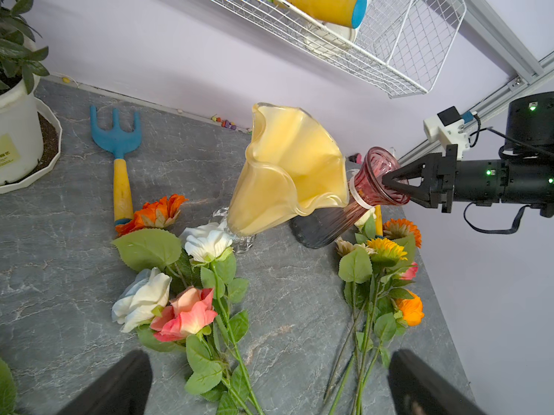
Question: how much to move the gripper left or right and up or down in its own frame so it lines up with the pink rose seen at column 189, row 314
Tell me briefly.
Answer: You'd move 96 mm to the left and 156 mm down.

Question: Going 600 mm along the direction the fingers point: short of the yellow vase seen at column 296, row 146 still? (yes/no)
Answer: no

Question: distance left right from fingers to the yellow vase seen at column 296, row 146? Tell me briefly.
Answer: Estimate: 43 mm to the right.

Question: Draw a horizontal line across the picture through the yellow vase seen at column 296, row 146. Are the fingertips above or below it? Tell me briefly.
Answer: In the picture, the fingertips are below the yellow vase seen at column 296, row 146.

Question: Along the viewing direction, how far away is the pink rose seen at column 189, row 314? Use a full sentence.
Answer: The pink rose seen at column 189, row 314 sits about 319 mm away.

